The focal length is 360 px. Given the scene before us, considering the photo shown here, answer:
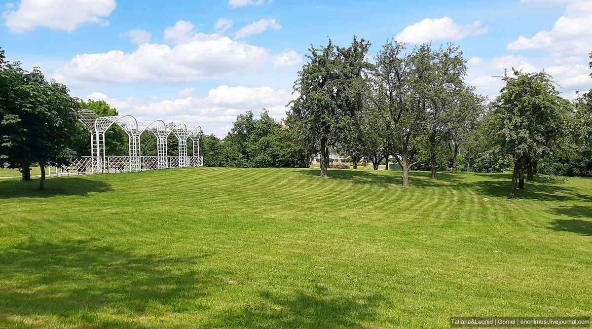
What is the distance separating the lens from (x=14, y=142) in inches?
668

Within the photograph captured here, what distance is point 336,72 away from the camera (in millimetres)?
30688

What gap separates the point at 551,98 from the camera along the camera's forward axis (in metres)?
24.7

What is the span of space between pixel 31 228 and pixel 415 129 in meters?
27.0

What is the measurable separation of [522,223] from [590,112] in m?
6.14

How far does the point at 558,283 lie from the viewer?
7.74 metres

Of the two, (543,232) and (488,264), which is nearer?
(488,264)

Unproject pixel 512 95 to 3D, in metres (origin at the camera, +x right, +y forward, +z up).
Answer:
(15.67, 25.89, 5.00)

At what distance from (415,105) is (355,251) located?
22234mm

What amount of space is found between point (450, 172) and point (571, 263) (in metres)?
38.3

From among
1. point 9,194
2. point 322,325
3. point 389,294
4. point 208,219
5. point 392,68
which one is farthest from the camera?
point 392,68

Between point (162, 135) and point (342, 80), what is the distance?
19722 mm

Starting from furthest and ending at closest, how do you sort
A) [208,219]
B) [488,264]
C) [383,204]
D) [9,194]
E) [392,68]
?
[392,68]
[383,204]
[9,194]
[208,219]
[488,264]

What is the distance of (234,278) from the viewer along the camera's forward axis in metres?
6.84

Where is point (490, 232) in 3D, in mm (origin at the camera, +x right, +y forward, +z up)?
(8416, 15453, -2944)

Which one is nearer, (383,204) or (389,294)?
(389,294)

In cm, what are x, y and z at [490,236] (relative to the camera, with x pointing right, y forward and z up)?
(789, 1449, -292)

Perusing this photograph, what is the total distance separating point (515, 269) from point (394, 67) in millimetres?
23426

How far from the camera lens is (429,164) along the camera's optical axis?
56.1 metres

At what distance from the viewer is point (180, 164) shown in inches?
1594

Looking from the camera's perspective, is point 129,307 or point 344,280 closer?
point 129,307

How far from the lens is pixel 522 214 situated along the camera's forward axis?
20984 mm

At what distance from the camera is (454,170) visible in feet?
144
